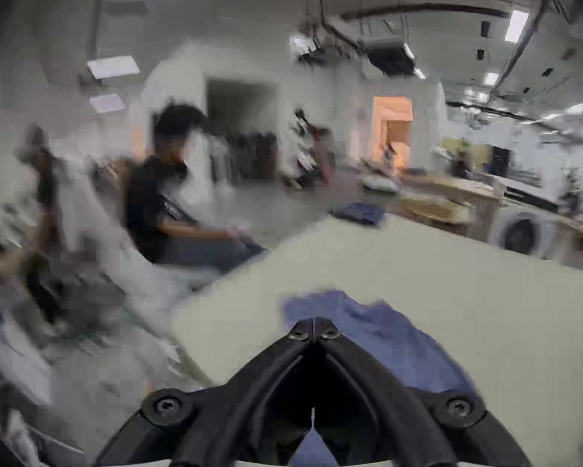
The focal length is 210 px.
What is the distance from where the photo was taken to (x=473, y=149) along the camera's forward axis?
500.2 cm

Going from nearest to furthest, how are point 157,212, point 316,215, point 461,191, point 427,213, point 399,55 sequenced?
point 157,212 < point 461,191 < point 427,213 < point 316,215 < point 399,55

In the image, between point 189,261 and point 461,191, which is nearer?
point 189,261

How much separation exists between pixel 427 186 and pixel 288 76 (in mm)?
4740

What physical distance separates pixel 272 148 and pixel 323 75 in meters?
3.11

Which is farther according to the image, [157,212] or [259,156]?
[259,156]

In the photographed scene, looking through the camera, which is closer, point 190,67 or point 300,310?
point 300,310

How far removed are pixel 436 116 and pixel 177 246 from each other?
671.1 cm

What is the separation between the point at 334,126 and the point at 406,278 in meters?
6.27

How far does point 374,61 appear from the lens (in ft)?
12.98

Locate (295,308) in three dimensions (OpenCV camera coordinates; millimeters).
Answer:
(7, 200, 544)

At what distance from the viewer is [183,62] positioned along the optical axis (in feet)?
8.70

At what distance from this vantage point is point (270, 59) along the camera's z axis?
3.83 meters

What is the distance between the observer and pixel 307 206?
3022mm

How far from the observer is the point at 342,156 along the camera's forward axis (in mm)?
5996

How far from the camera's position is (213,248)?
0.94m

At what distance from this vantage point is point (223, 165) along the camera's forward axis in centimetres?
397.4

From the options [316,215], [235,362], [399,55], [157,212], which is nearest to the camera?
[235,362]

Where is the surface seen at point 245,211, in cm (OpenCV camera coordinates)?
(-64.8, -30.5, 291.0)

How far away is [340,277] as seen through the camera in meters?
0.66

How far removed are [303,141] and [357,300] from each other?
11.975 ft

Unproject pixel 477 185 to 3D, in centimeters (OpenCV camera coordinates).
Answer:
(165.2, -42.4, 135.1)

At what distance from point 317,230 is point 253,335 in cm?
59.1
